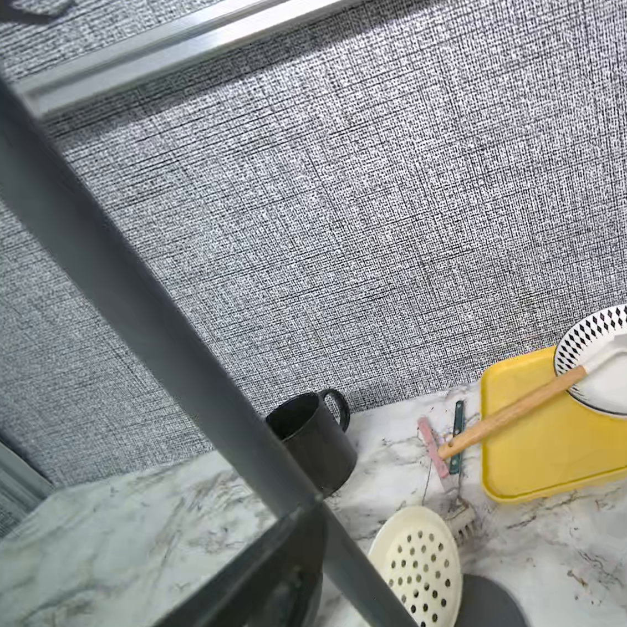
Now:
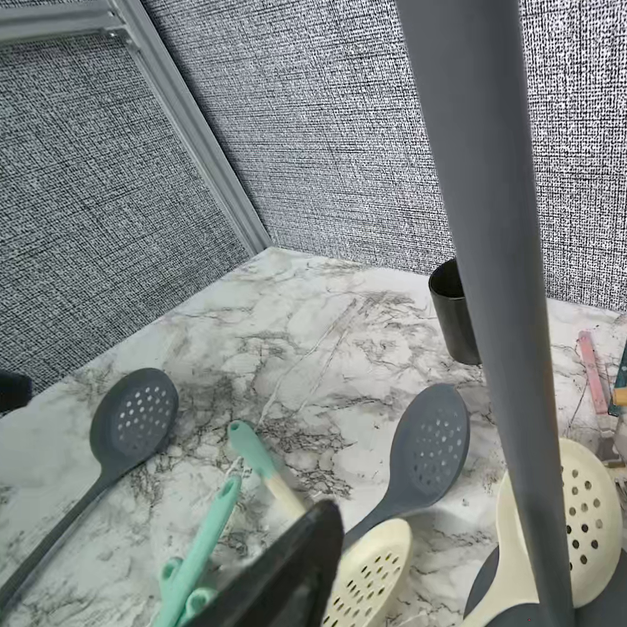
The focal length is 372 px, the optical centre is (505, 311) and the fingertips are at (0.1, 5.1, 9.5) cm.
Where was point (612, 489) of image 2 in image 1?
[447, 531]
